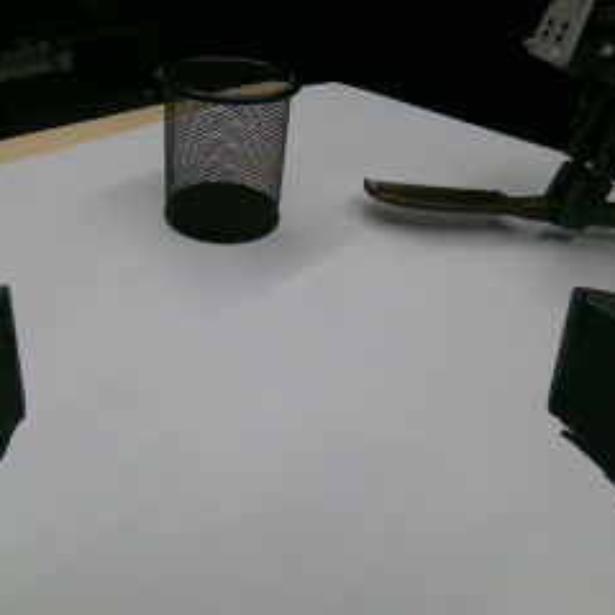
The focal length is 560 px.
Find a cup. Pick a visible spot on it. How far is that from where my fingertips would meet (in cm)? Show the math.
Where the fingertips would meet: at (298, 344), depth ≈ 11.4 cm
Cup: at (224, 147), depth ≈ 33.4 cm
Forward = object depth - fingertip depth = 33.4 - 11.4 = 22.0 cm
Right of the fingertips ≈ -2.6 cm
Down from the fingertips ≈ -10.4 cm
Total distance = √(forward² + right² + down²) = √(22.0² + (-2.6)² + (-10.4)²) = 24.5 cm
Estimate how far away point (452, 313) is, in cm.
33.1
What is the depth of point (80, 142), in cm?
54.6
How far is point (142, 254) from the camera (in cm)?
35.9
